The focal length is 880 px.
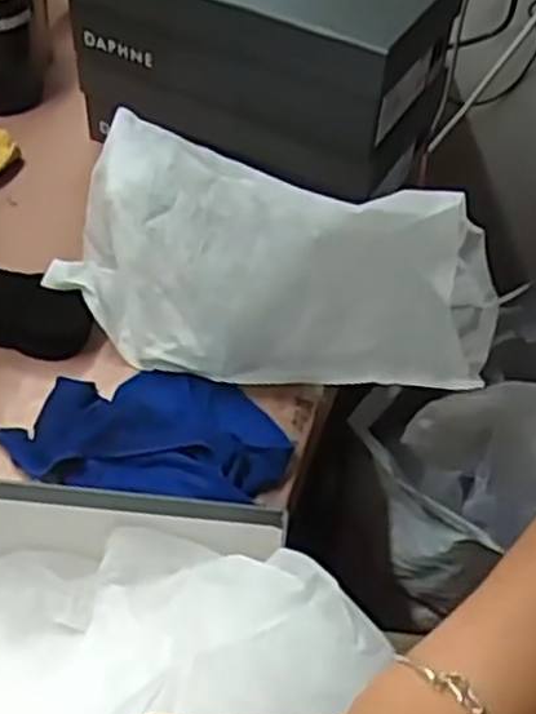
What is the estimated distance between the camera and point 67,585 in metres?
0.540

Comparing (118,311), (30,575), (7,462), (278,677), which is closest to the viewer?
(278,677)

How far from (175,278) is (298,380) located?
0.117 metres

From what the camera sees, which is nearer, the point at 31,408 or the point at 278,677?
the point at 278,677

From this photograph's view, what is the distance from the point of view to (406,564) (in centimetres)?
73.8

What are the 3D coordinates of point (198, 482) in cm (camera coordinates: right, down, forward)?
(-4.6, 8.1, 57.8)

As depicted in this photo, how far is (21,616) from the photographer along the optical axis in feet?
1.723

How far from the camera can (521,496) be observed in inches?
29.54

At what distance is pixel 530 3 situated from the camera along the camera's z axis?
90.2 centimetres

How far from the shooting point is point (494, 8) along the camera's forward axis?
911mm

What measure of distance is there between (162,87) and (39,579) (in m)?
0.421

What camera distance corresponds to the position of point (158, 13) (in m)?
0.682

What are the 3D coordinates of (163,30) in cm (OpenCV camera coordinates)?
(-8.5, -26.4, 69.3)

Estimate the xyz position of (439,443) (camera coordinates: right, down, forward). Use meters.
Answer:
(0.141, 0.071, 0.738)

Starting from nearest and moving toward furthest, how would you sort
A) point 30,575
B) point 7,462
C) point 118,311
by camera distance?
point 30,575
point 7,462
point 118,311

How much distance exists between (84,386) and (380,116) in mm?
299

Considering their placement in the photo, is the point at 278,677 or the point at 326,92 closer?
the point at 278,677

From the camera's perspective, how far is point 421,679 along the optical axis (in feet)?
1.109

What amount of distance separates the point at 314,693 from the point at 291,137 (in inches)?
17.89

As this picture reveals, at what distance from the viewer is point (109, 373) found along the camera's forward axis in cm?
66.7

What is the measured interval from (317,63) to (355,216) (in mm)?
167

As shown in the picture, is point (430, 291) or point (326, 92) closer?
point (430, 291)

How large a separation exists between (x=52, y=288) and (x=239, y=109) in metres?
0.212
